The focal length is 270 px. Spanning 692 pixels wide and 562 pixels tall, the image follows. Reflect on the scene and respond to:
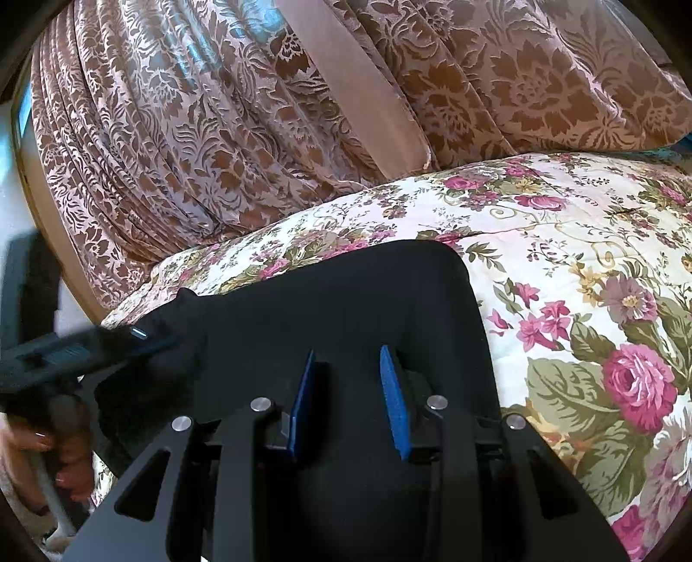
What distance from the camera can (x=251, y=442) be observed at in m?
0.061

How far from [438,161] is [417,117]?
0.337 ft

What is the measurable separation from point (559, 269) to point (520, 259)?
0.035 metres

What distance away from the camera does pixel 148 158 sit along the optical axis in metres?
0.456

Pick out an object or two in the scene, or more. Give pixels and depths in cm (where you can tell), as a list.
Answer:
- pants [346,302]: 14.7 cm
- floral bedspread [584,280]

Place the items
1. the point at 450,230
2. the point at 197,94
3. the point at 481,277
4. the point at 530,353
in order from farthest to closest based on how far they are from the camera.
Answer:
the point at 197,94 → the point at 450,230 → the point at 481,277 → the point at 530,353

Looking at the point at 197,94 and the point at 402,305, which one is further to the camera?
the point at 197,94

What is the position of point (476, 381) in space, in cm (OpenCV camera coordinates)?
(5.5, 3.8, 9.7)

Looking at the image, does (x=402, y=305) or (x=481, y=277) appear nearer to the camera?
(x=402, y=305)

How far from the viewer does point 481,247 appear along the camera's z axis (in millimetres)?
208

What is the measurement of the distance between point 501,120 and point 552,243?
0.351 meters

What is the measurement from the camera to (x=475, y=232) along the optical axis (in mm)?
230

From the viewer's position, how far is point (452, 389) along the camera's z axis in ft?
0.315

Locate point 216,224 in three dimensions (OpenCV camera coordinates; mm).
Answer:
(-322, -165, 596)

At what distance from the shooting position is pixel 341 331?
0.135m

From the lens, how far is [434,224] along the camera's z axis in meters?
0.273

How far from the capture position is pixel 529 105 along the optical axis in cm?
29.1

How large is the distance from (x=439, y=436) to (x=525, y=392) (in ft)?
0.221
